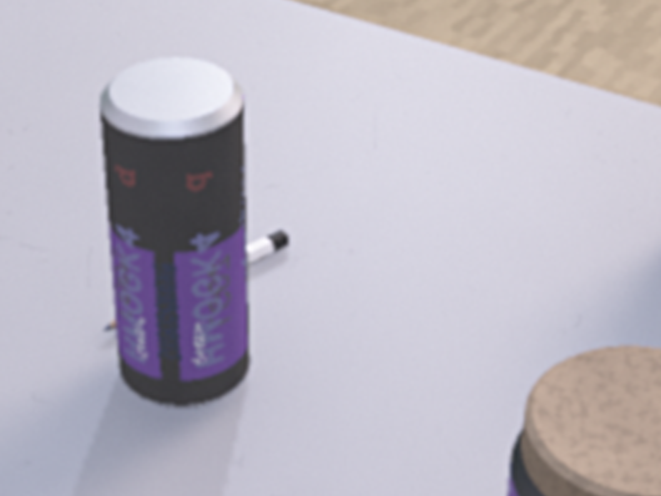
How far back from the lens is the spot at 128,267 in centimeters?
As far as I can tell, the spot at 128,267 is 66.6 centimeters from the camera.
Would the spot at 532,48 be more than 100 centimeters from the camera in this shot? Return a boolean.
true
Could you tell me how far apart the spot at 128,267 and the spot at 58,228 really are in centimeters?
Taking depth into account, the spot at 128,267 and the spot at 58,228 are 14.6 centimeters apart.
